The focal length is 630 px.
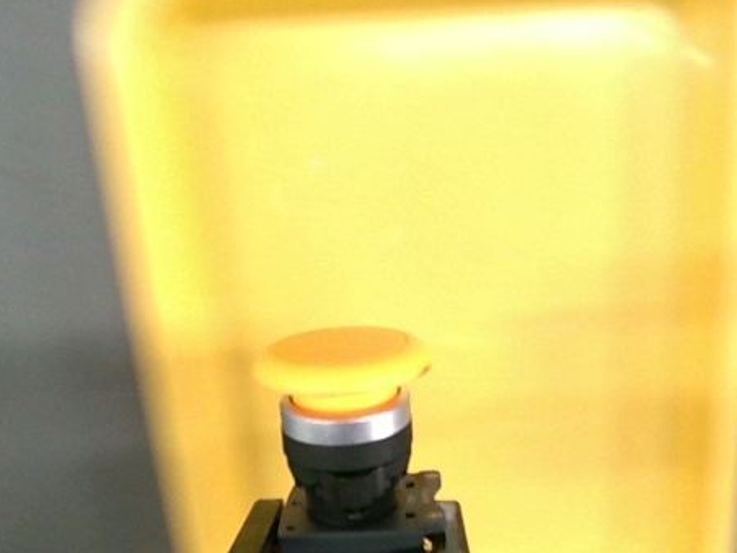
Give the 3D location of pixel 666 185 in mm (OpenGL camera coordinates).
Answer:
(139, 43, -294)

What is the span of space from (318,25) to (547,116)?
0.348 feet

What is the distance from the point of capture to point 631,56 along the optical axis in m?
0.28

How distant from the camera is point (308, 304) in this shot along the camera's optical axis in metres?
0.29

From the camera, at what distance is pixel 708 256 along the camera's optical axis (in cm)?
29.3

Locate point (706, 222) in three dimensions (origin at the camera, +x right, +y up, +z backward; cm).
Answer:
(15.8, 2.5, -29.1)

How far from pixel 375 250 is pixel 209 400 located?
0.333 feet

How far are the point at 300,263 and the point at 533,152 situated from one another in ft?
0.38

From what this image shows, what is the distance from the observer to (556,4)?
0.27 m

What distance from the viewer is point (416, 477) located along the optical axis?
158mm

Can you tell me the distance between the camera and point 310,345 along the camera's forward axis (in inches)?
6.20

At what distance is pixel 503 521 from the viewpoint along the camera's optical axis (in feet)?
1.05

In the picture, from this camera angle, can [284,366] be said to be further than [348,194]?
No

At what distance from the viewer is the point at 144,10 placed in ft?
0.79

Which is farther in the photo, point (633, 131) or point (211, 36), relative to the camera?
point (633, 131)

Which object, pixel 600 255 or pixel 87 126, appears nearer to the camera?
pixel 87 126

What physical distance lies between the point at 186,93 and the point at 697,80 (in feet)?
0.73

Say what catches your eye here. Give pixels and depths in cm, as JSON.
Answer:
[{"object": "yellow-capped button", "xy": [343, 362], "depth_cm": 14.4}]
